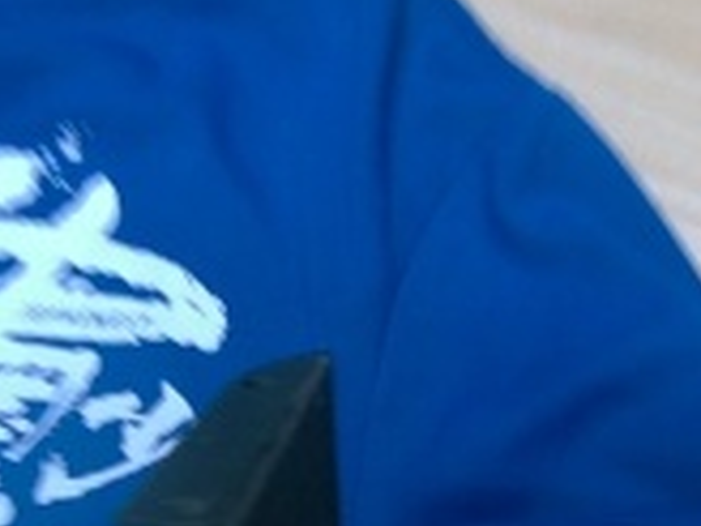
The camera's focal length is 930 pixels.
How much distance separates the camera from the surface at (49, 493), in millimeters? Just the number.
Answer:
162
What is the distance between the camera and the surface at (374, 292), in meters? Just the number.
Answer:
0.180
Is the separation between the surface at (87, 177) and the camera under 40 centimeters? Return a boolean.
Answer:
true
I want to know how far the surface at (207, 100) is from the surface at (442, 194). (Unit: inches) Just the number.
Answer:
2.1
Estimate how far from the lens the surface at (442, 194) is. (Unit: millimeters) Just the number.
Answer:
189
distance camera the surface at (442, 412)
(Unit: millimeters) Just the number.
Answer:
165
